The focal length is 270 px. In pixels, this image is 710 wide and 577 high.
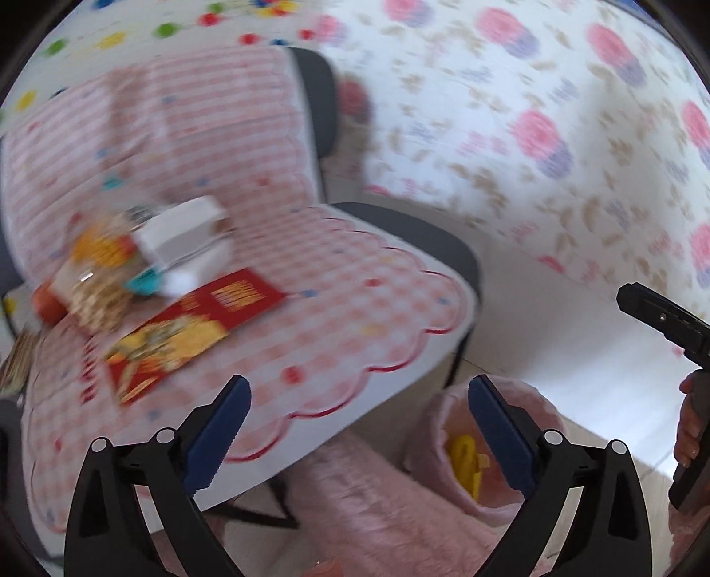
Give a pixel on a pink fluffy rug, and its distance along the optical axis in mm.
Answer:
[377,511], 217 mm

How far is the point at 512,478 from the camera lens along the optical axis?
64 millimetres

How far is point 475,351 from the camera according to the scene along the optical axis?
30.74 inches

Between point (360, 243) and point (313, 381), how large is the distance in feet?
0.76

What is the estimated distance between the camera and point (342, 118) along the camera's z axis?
25.94 inches

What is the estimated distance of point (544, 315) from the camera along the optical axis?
58.0cm

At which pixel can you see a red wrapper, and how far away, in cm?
(200, 320), 22.2 cm

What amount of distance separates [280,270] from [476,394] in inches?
10.88

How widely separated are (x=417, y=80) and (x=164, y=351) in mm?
710

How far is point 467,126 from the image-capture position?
0.48 meters

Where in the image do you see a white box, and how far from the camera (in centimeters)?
[182, 235], 26.4 centimeters

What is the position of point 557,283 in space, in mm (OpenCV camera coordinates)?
(471, -45, 521)

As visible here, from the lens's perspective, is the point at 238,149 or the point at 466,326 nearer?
the point at 466,326

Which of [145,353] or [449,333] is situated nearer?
[145,353]

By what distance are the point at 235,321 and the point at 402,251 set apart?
23.7 cm

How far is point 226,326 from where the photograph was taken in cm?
22.1

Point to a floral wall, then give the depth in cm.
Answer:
(533, 133), 39.9 cm

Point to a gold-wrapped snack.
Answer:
[93,289]

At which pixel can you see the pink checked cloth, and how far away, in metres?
(337,320), 0.264 metres

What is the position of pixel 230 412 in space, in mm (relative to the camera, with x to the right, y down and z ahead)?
(-47, 40, 87)

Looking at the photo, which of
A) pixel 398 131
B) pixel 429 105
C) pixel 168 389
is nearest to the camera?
pixel 168 389

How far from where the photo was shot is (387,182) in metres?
0.69

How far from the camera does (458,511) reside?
0.22m
